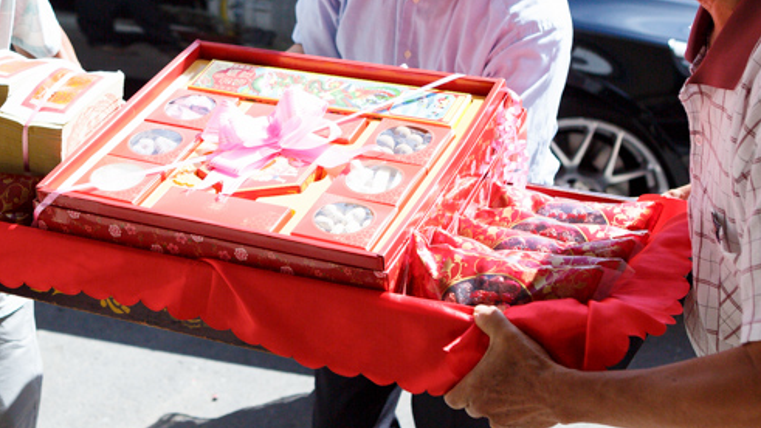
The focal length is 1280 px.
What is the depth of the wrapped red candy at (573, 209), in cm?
208.8
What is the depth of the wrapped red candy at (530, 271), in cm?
181.6
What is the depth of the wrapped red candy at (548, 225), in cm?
199.2
